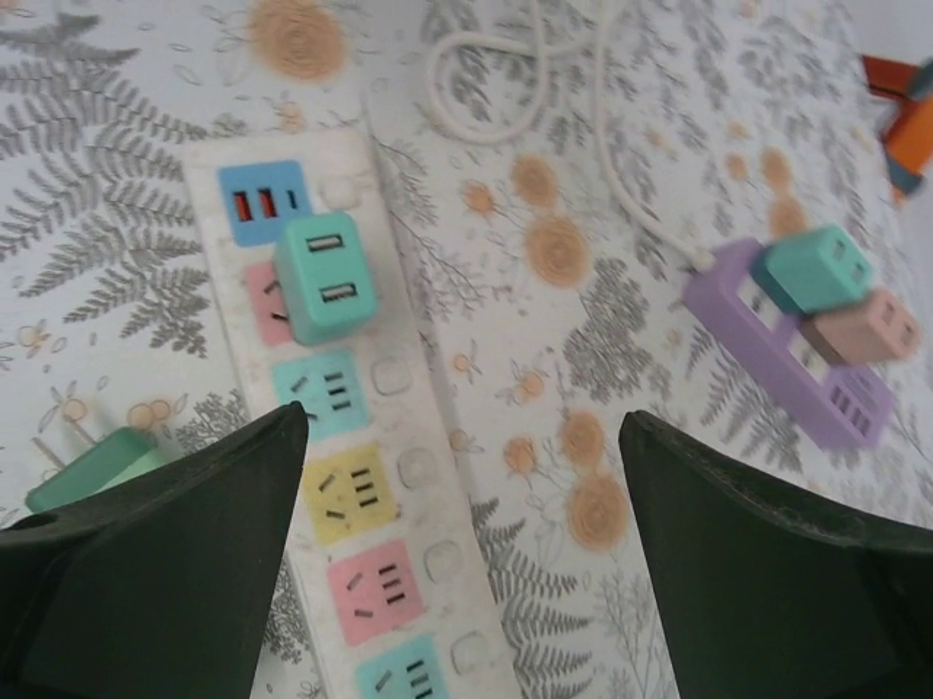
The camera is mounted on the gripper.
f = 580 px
Q1. Suppose the teal plug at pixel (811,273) were carried across to the other side of the gripper. Would the gripper then be to the right of it, as the camera sees it?
A1. yes

Q2. Considering only the teal plug and the smaller green USB block at pixel (328,291), is the teal plug in the background or the foreground?
A2. the background

Q3. Imagine showing someone this image flipped left-to-right; which object would they see farther left, the smaller green USB block at pixel (328,291) or the teal plug?
A3. the teal plug

Q4. Someone says the teal plug is farther from the camera than the smaller green USB block at pixel (328,291). Are they right?
A4. yes

